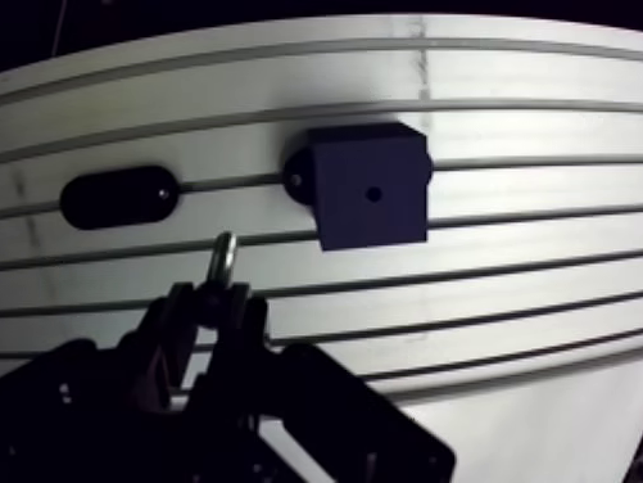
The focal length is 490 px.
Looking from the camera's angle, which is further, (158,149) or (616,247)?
(616,247)

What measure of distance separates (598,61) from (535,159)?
0.367 feet

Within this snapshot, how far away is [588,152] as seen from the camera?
0.396 meters

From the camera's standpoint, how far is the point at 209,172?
1.249ft

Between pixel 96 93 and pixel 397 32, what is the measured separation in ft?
0.786

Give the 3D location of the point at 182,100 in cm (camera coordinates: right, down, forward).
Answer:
(-10.6, -10.9, 35.8)

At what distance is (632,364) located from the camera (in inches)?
18.73

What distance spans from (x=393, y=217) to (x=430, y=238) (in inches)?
3.76

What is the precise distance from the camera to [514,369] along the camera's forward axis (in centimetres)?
47.4

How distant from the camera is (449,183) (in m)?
0.398

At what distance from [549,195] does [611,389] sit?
0.265m

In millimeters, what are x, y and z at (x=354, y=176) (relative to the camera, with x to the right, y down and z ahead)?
(22, -42, 318)

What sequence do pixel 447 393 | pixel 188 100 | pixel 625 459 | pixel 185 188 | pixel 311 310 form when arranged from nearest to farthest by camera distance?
pixel 188 100 < pixel 185 188 < pixel 311 310 < pixel 447 393 < pixel 625 459

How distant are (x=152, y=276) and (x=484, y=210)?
0.958 feet

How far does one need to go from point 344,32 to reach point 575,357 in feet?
1.333

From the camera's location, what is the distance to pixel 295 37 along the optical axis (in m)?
0.348

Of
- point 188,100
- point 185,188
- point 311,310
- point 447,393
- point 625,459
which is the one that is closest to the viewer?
point 188,100

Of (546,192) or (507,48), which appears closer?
(507,48)

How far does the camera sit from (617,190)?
0.411 meters

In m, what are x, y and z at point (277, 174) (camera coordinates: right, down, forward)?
(-0.035, -0.054, 0.392)

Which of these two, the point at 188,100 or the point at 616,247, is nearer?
the point at 188,100

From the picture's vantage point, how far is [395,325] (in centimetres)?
44.5

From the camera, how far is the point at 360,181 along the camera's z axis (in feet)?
1.048
